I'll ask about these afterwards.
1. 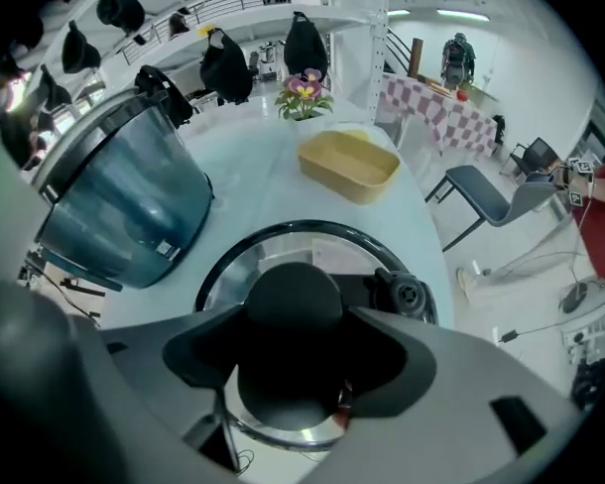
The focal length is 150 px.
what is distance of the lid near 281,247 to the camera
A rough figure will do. 16 centimeters
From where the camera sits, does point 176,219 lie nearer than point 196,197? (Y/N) Y
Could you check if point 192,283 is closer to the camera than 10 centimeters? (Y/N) N
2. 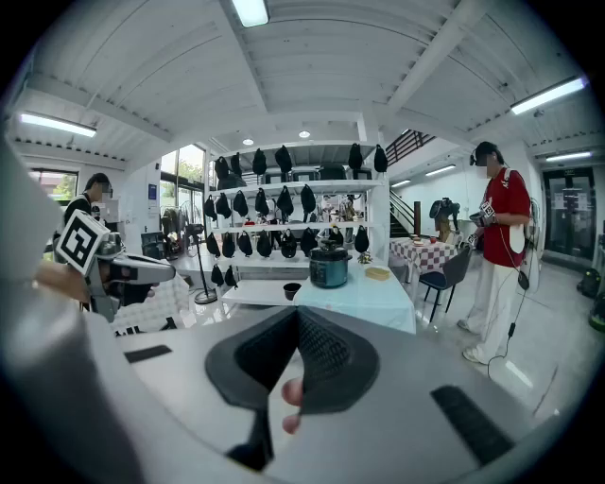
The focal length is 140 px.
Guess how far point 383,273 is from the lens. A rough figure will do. 94 centimeters
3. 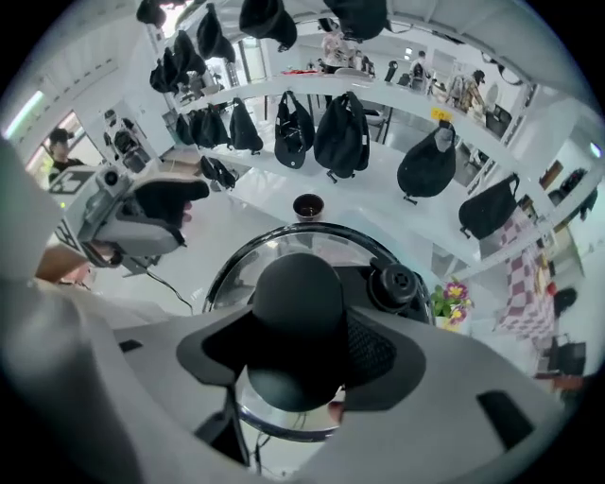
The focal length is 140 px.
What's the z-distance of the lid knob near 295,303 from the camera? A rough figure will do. 10 centimeters
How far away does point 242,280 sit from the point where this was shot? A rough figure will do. 15 centimeters
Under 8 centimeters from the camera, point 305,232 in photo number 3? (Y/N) N
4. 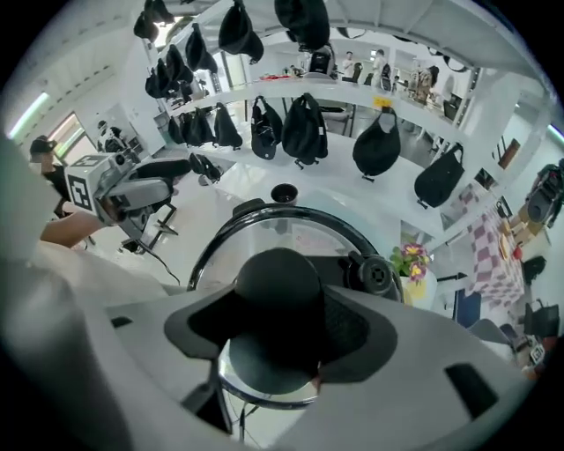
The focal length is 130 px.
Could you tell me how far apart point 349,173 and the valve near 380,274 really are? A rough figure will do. 65 centimeters
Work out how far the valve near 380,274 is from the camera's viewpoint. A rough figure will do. 10 centimeters
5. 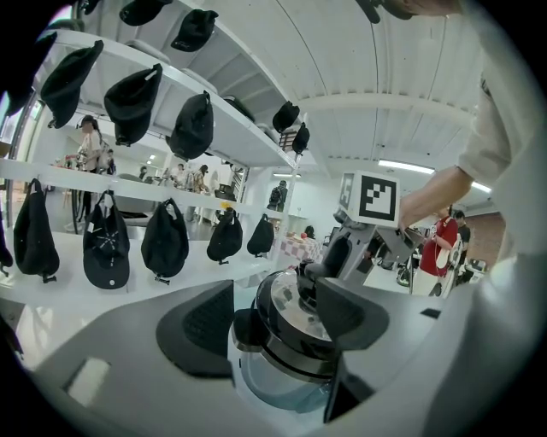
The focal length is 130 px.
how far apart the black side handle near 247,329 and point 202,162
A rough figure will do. 434 centimeters
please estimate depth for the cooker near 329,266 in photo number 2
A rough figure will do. 80 centimeters
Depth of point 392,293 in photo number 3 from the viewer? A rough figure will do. 10 centimeters
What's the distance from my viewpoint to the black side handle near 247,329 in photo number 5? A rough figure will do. 16 centimeters
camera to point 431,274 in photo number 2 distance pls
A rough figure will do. 120 centimeters
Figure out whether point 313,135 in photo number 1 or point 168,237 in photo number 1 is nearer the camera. point 168,237 in photo number 1
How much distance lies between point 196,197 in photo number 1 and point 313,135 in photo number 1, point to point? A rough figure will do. 25 centimeters
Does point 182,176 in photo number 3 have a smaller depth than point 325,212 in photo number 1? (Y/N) Y
